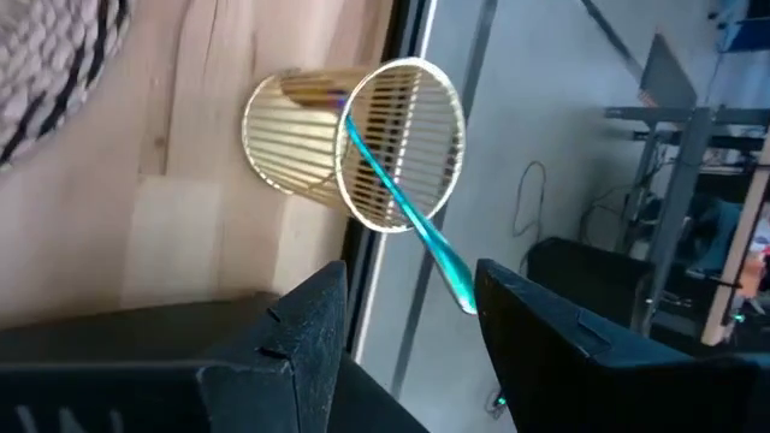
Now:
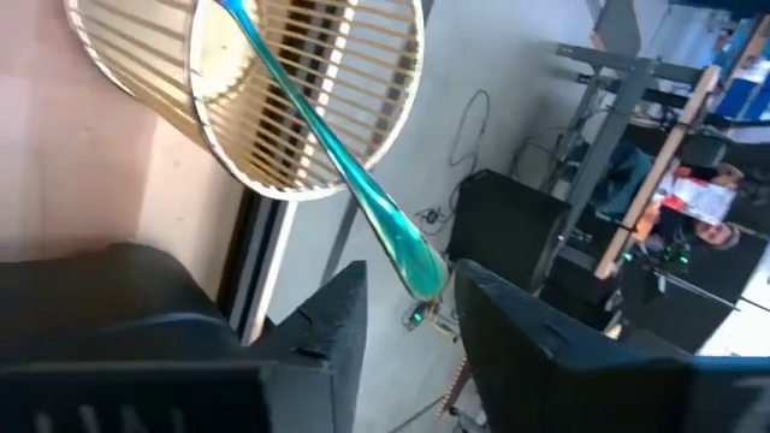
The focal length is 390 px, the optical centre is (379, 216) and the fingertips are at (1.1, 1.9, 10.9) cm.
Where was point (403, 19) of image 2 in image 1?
[447, 114]
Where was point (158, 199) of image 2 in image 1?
[285, 260]
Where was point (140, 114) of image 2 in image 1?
[277, 201]
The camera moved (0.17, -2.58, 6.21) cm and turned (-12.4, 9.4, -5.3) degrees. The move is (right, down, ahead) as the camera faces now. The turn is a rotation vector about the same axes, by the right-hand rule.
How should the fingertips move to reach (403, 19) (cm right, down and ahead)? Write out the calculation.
Match in image 1: (447, 114)
Lens distortion: small
Corrected for the turn = (447, 114) rotated by (12.4, -9.4, 5.3) degrees = (399, 24)
Shift in y = 24 − 19 = 5 px, too small to triangulate
Depth ≈ 13.1 cm
Right of the camera = (x − centre x) × depth ÷ focal length = (403 − 379) × 13.1 ÷ 390 = 0.8 cm
Down from the camera = (y − centre y) × depth ÷ focal length = (19 − 216) × 13.1 ÷ 390 = -6.6 cm
From the fingertips = (right, down, depth) − fingertips = (0.8, -6.6, 13.1) − (1.1, 1.9, 10.9) = (-0.3, -8.5, 2.2) cm
If I closed now, would that point be between the fingertips? no
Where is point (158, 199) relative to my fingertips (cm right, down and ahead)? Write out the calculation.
Match in image 1: (285, 260)
Lens distortion: small
Corrected for the turn = (285, 260) rotated by (12.4, -9.4, 5.3) degrees = (214, 163)
Shift in x = 214 − 158 = 56 px
Pixels from centre = 214 − 379 = -165 px
Depth = (focal length × move right − pixels from centre × move ahead) ÷ shift = (390 × 0.17 − (-165) × 6.21) ÷ 56 = (66.3 − (-1024.65)) ÷ 56 = 1090.95 ÷ 56 = 19.5 cm
Right of the camera ≈ -11.2 cm
Down from the camera ≈ -0.9 cm
From the fingertips = (right, down, depth) − fingertips = (-11.2, -0.9, 19.5) − (1.1, 1.9, 10.9) = (-12.3, -2.8, 8.6) cm
If I closed now, would that point be between the fingertips? no
